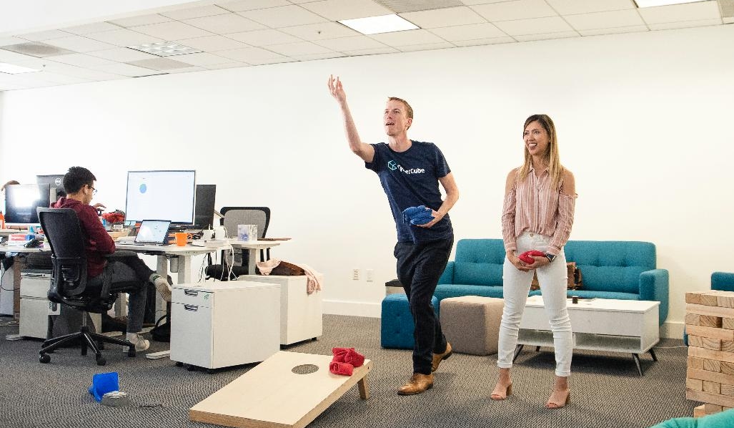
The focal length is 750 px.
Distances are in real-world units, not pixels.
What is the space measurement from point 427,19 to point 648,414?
13.2 ft

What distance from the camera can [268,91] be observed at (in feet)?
29.0

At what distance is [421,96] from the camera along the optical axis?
8.01m

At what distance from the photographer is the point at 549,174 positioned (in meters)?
3.83

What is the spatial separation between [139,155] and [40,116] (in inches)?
77.6

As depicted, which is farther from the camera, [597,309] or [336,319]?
[336,319]

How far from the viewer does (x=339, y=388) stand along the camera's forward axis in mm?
3730

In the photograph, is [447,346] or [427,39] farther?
[427,39]

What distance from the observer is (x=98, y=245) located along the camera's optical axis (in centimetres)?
498

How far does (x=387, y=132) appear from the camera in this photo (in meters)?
4.05

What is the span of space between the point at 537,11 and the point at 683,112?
174 cm

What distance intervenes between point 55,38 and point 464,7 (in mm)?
4156

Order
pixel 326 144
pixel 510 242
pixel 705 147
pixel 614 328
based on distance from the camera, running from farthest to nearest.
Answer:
pixel 326 144 → pixel 705 147 → pixel 614 328 → pixel 510 242

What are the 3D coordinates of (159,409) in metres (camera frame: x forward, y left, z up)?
(3.86, 1.07, -1.00)

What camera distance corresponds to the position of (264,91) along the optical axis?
888cm

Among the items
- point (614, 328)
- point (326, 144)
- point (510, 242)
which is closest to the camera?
point (510, 242)

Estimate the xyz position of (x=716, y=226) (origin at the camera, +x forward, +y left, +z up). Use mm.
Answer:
(6773, -3118, -109)

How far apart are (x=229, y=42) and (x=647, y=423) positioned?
556 cm

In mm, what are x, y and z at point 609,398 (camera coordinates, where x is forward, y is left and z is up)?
(4269, -1361, -1030)

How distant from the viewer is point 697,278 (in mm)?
6803

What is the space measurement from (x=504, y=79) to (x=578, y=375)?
3.58 metres

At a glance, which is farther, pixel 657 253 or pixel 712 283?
pixel 657 253

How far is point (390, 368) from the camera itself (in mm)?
5032
